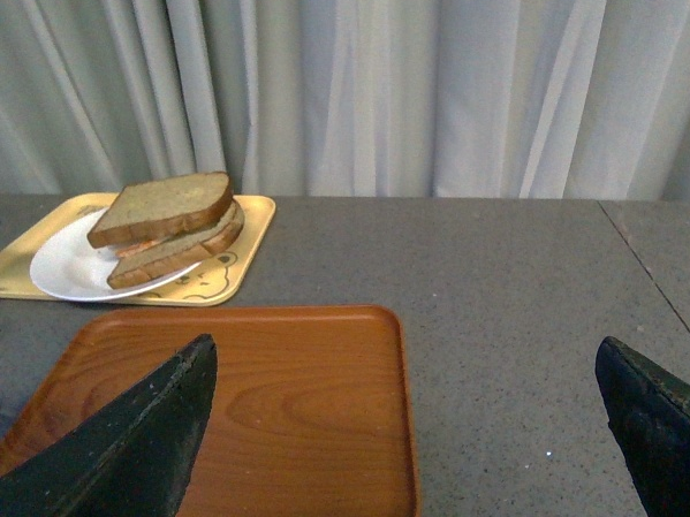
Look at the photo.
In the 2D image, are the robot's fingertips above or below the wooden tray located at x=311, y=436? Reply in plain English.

In the 2D image, the robot's fingertips are above the wooden tray located at x=311, y=436.

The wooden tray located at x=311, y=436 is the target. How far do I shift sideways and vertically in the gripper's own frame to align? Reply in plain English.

You'd move 5.2 centimeters to the left and 23.1 centimeters down.

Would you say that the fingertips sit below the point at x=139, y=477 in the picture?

No.

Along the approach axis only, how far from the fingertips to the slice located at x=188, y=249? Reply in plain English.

The slice located at x=188, y=249: 32.2 centimeters.

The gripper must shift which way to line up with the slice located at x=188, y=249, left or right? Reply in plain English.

Left, as far as I can tell.

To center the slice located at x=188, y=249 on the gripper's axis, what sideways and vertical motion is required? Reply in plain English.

To line the gripper up with the slice located at x=188, y=249 in its own frame, it should move 19.2 centimeters to the left and 16.5 centimeters down.

